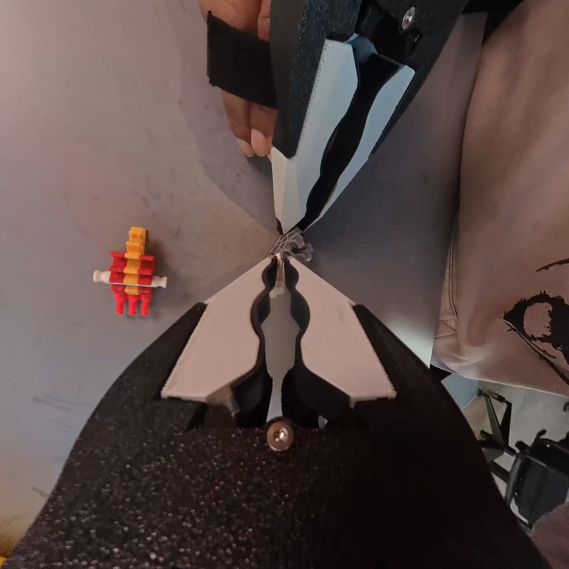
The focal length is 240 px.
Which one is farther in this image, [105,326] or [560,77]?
[560,77]

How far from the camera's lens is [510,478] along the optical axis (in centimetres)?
142.7

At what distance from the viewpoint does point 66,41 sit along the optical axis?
0.369 feet

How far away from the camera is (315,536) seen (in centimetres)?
3.9

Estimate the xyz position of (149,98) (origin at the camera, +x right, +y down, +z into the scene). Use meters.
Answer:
(-0.073, -0.101, 0.130)

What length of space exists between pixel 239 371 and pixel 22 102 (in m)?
0.159

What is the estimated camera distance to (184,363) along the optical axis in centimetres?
7.2

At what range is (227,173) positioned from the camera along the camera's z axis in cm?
15.3

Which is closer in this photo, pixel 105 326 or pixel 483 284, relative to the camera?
pixel 105 326

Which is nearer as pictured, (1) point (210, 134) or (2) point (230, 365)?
(2) point (230, 365)

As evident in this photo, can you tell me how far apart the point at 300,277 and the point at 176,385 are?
0.069m

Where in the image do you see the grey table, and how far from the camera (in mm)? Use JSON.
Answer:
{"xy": [92, 123], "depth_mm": 122}

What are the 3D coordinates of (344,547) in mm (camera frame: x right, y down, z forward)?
(10, 42, 38)

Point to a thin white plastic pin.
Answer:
(279, 278)

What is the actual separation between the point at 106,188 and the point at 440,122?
0.889 ft

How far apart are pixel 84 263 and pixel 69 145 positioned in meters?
0.059

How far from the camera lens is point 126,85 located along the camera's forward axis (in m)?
0.124

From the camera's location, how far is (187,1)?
12.8cm

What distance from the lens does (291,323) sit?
193mm
